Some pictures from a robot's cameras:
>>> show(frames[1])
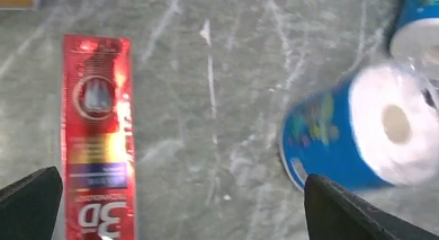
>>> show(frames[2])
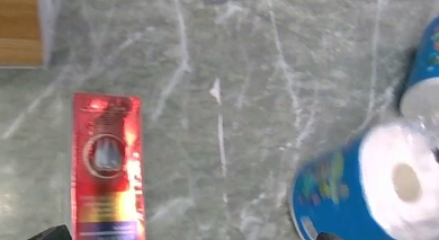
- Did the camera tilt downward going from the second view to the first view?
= yes
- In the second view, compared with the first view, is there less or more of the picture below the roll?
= less
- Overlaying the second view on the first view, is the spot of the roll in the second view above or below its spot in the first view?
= below
